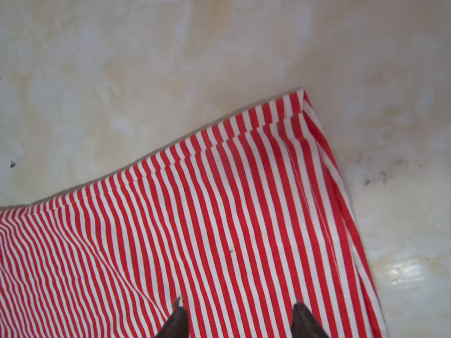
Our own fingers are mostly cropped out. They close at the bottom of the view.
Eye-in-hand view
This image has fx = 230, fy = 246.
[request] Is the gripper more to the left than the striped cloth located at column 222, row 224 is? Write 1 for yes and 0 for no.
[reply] 0
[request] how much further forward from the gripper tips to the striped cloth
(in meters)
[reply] 0.084 meters
